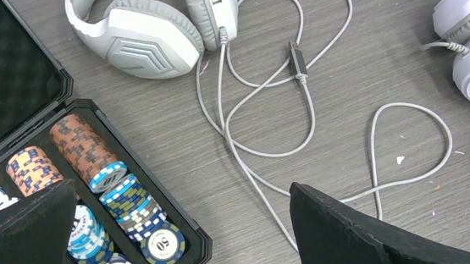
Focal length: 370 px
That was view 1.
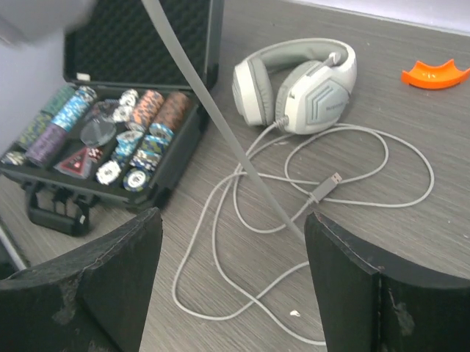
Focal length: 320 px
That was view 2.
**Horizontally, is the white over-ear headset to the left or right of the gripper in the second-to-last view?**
Left.

